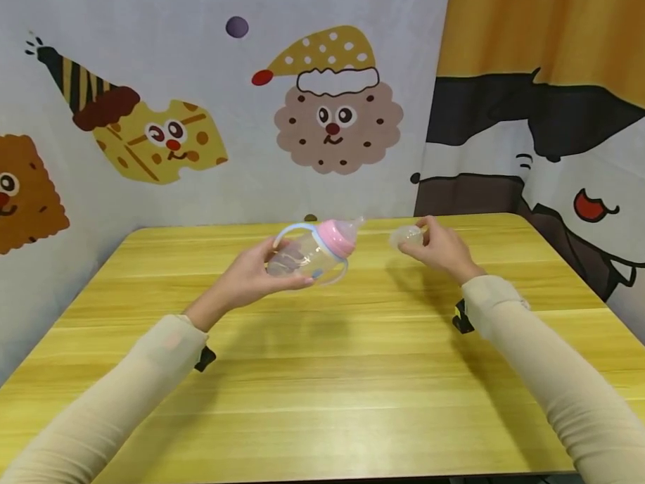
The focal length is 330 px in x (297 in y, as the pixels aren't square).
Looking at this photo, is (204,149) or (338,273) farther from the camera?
(204,149)

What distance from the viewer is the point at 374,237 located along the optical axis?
79.1 centimetres

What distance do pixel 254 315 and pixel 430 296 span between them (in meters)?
0.332

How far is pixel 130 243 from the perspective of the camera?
0.809 metres

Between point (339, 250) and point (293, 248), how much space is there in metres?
0.100

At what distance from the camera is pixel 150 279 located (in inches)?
27.42

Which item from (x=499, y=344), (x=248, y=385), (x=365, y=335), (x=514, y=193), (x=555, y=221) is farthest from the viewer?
(x=514, y=193)

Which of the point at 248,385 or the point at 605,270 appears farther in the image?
the point at 605,270

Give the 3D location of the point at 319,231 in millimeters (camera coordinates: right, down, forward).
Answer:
(-4, -15, 448)

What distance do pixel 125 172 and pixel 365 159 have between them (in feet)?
1.782

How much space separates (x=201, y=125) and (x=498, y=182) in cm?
71.2

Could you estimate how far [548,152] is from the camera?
708 mm

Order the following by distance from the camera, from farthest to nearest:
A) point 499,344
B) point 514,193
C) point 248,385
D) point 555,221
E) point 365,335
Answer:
point 514,193
point 555,221
point 365,335
point 248,385
point 499,344

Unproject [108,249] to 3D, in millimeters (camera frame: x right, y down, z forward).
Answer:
(-494, 19, 776)

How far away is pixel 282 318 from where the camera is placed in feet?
1.952

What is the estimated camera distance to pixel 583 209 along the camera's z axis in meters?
0.643

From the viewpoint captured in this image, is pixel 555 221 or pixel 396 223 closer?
pixel 555 221

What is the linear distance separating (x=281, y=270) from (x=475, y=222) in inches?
21.56

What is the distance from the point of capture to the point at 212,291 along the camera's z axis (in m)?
0.420

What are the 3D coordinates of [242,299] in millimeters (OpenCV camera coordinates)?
(-103, 81, 426)

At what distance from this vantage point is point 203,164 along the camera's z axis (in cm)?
74.7

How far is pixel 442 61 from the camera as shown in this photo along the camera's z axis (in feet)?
2.044

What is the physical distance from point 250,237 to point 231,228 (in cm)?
6.8
